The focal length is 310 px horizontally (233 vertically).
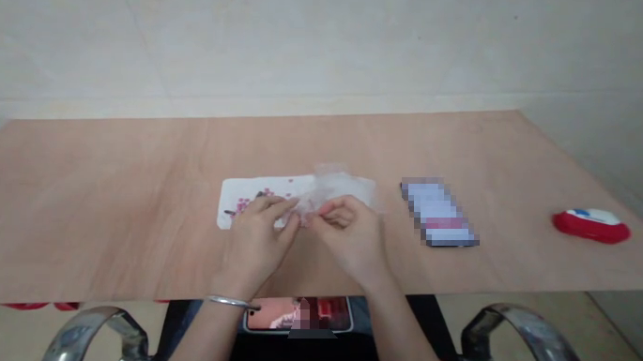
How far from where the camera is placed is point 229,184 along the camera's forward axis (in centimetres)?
54.8

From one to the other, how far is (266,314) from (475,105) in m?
0.718

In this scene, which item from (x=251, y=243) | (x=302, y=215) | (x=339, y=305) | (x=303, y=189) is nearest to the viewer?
(x=251, y=243)

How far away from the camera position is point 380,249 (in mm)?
297

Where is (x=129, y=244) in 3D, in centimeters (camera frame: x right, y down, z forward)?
(-29.7, 13.1, 44.4)

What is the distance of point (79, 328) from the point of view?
0.315 m

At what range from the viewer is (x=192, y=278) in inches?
16.56

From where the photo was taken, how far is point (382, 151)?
0.643m

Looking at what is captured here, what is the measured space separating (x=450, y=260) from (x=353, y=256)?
0.826ft

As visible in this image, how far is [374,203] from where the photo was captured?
0.535 meters

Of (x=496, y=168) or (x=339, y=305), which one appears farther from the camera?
(x=496, y=168)

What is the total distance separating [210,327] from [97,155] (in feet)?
1.761

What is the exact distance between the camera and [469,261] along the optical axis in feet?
1.565

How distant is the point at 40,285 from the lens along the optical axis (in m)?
0.377

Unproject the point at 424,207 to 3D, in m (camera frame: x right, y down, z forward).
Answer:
(0.169, 0.059, 0.536)

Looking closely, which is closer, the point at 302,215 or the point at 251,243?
the point at 251,243

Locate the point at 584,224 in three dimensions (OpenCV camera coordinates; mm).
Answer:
(398, 90, 523)

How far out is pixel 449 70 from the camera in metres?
0.656

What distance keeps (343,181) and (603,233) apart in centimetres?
39.6

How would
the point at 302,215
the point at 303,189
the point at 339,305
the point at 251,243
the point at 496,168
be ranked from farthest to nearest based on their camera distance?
the point at 496,168 → the point at 303,189 → the point at 339,305 → the point at 302,215 → the point at 251,243

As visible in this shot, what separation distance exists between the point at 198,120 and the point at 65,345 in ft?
1.942

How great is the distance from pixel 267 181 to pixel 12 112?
0.635 metres
